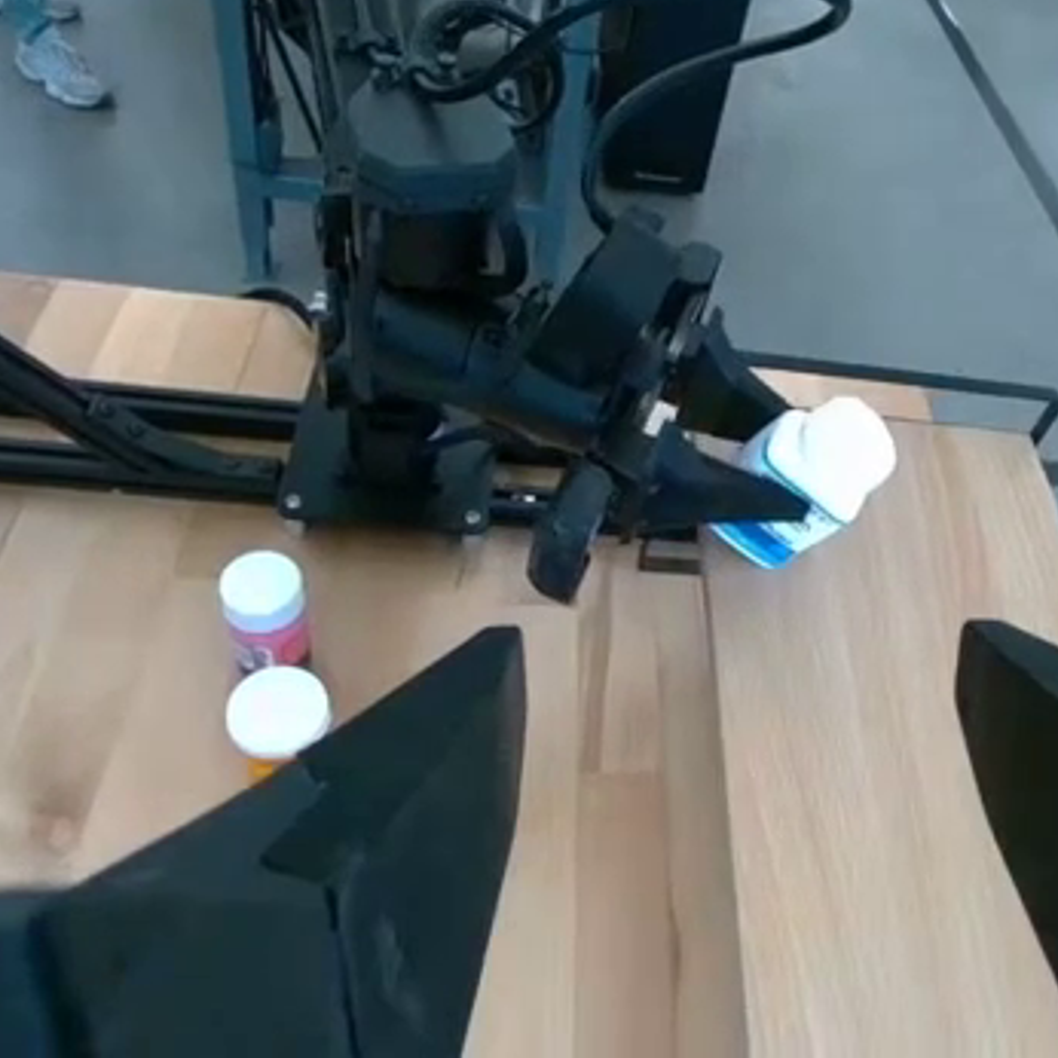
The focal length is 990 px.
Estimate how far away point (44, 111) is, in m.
1.980
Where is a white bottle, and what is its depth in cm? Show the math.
Pixel: (824, 451)
Opposite edges: (757, 434), (846, 523)
Size in pixels = √((846 - 757)² + (523 - 434)²) = 126 px
Real size ≈ 5.3 cm
Depth = focal length × real size / size in pixels = 990 × 5.3 / 126 = 41.6 cm
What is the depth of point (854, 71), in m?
2.695
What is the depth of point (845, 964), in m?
0.343
